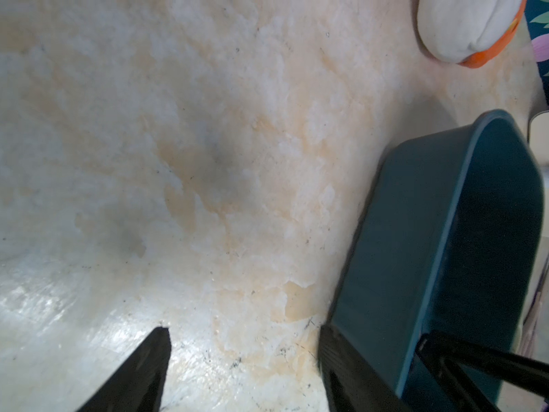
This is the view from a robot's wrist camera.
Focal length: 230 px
i need the depth for the surface at (253, 240)
[centimeters] No need to be exact. Number only. 15
From the camera, how far is the surface at (390, 214)? [centimeters] No need to be exact. Number only. 18
Depth to the surface at (138, 138), please. [centimeters] No need to be exact. Number only. 11
what is distance of the surface at (249, 53) to the camera
[centimeters] No need to be exact. Number only. 14
depth of the surface at (147, 369)
[centimeters] No need to be exact. Number only. 7
Along the viewing direction, how far away is the surface at (185, 147)? [centimeters] No need to be exact. Number only. 13
Tell me how far into the scene the surface at (388, 144) sits, measured from the camera. [centimeters] No need to be exact. Number only. 22
How much is the distance from the surface at (249, 53) to the surface at (253, 240)? [centimeters] No need to be exact. Number only. 11
